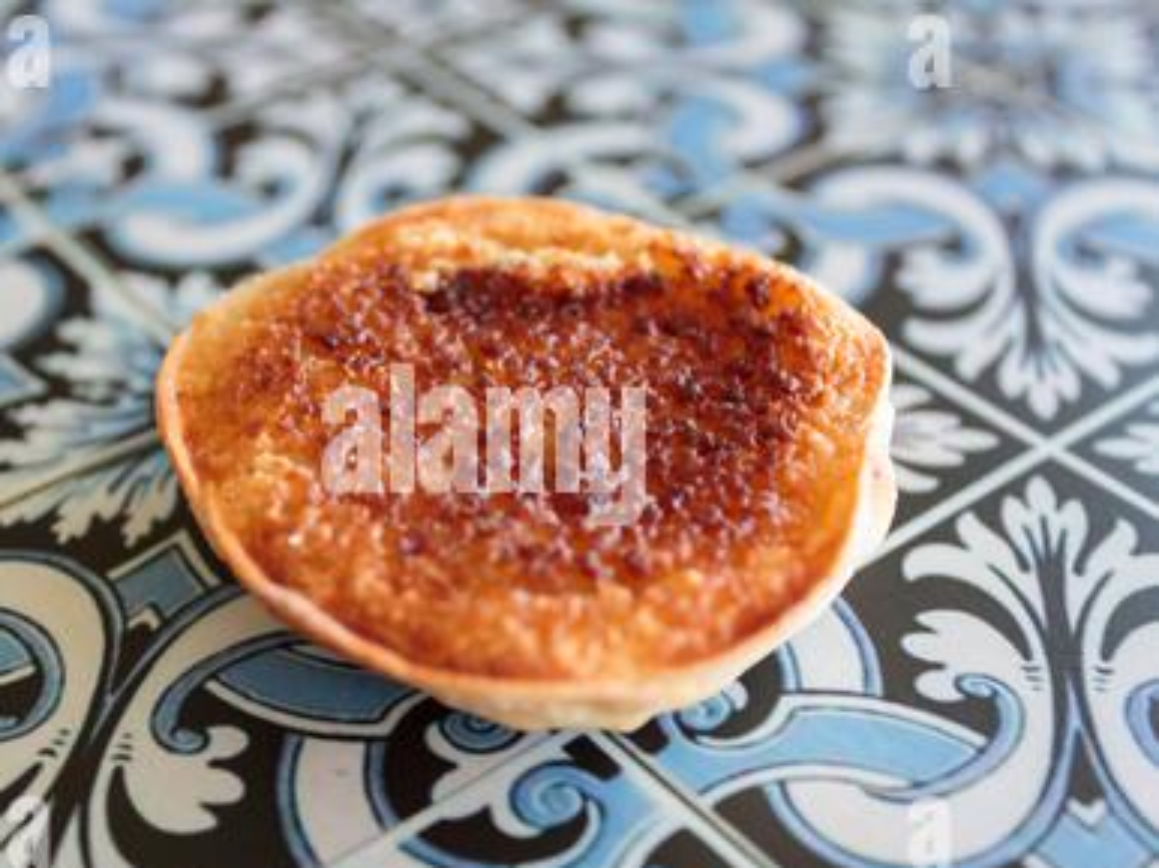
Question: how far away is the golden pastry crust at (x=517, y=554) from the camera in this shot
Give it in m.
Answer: 0.302m

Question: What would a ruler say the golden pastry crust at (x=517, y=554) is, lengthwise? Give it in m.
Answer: 0.098m

